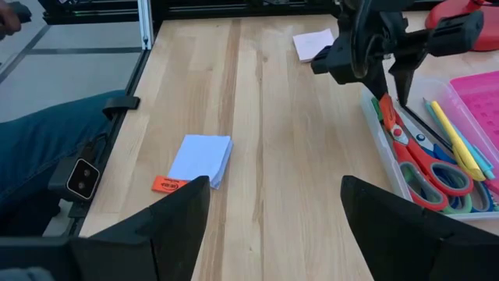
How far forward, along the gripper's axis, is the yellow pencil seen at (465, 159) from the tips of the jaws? 19.4 cm forward.
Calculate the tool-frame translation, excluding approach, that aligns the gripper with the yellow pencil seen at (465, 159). It's 26.1 cm right and 7.8 cm down in the gripper's frame.
